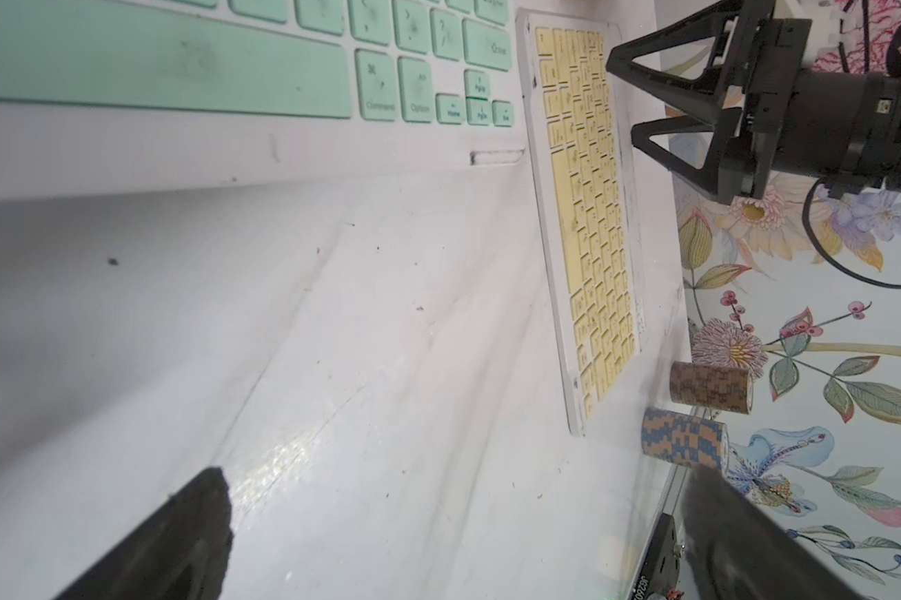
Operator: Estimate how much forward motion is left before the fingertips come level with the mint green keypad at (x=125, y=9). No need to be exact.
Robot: 3 cm
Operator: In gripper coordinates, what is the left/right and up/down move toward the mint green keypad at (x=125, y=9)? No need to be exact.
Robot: 6 cm left / 8 cm up
